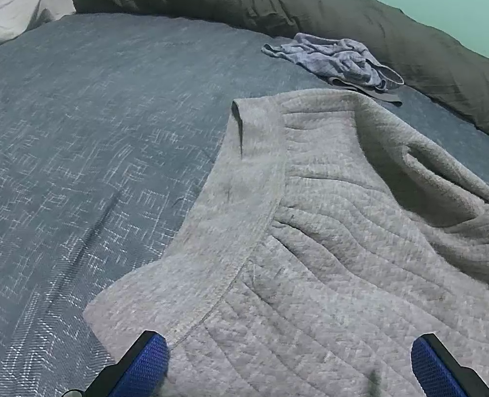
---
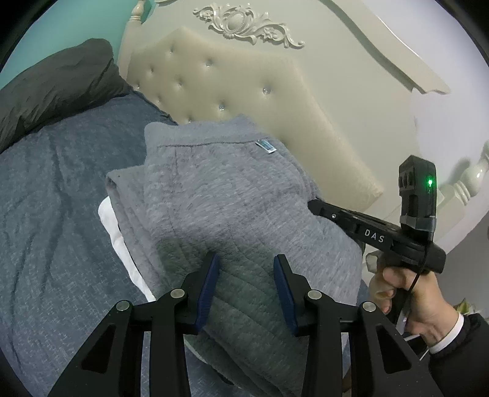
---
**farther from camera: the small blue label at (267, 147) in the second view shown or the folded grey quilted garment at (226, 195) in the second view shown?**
small blue label

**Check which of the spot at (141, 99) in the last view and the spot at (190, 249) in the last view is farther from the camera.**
spot at (141, 99) in the last view

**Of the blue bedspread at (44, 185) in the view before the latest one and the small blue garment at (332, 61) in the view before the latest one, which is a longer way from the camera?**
small blue garment

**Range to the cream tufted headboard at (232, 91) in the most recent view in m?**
0.410

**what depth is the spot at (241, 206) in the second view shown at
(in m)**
0.161

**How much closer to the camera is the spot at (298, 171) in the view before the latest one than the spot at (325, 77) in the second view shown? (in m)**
0.068

